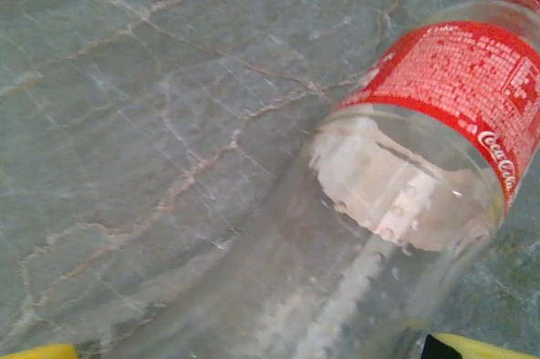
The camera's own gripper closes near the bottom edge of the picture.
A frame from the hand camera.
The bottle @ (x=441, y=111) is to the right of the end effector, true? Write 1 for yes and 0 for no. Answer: 1
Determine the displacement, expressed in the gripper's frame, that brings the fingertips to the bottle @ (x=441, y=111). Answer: 4.9 cm to the right, 5.7 cm up, 2.6 cm forward
